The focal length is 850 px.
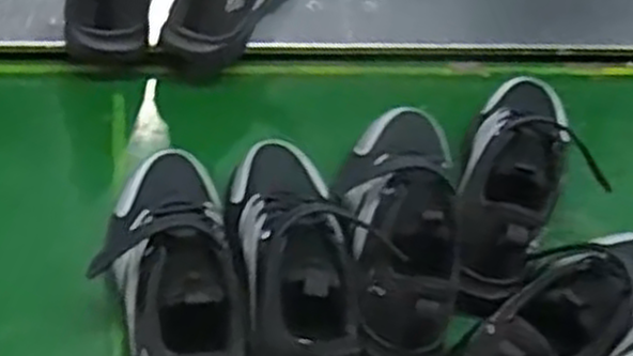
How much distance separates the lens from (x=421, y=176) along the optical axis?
70.7cm

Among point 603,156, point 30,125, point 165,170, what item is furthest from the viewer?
point 603,156

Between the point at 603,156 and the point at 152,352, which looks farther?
the point at 603,156

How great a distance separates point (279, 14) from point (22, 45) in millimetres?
253

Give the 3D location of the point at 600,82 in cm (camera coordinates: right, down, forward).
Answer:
(29.5, -10.0, 92.2)

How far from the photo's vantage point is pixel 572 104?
0.89m

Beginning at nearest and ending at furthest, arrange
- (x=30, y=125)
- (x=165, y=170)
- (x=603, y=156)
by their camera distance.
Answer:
(x=165, y=170), (x=30, y=125), (x=603, y=156)

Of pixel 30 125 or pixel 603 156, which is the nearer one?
pixel 30 125

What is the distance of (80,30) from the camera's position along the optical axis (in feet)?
2.44

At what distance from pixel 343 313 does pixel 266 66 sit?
33.1 centimetres

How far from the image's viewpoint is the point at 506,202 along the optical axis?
671 mm

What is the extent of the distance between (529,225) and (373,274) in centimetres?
12.3

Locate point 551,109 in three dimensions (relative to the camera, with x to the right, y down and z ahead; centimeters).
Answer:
(21.4, -6.3, 80.7)

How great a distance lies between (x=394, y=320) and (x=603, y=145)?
0.35m

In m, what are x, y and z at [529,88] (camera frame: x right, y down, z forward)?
(0.199, -0.085, 0.821)

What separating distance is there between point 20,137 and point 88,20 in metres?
0.12

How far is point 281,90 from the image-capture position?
83.4cm

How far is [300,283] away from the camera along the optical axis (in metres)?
0.58

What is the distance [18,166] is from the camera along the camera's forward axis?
72.7 cm

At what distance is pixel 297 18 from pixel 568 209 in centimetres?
31.5

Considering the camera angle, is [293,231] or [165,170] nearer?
[293,231]

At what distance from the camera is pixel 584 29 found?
1.12m

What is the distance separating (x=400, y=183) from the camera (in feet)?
2.21
